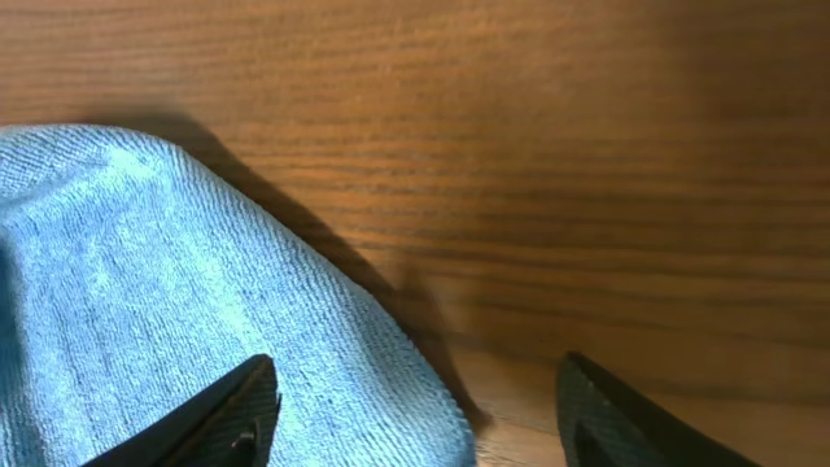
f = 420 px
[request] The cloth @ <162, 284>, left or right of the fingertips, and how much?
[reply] Left by 9.6 cm
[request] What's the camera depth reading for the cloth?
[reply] 16.2 cm
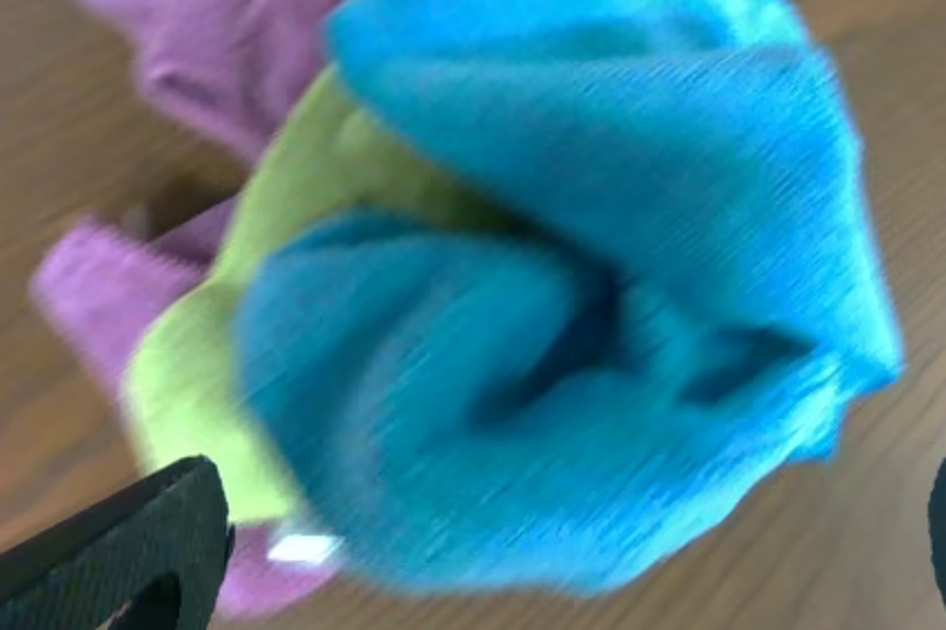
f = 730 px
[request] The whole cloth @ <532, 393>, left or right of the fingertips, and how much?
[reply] Left by 0.8 cm
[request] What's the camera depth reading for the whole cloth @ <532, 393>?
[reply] 16.2 cm
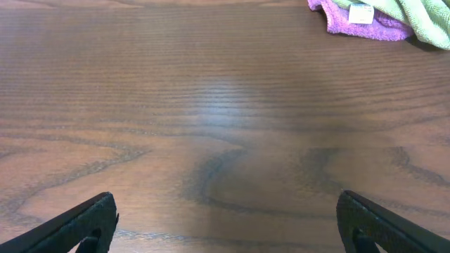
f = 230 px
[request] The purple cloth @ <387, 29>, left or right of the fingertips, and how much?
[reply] Right by 17.1 cm
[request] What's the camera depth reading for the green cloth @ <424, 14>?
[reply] 21.1 cm
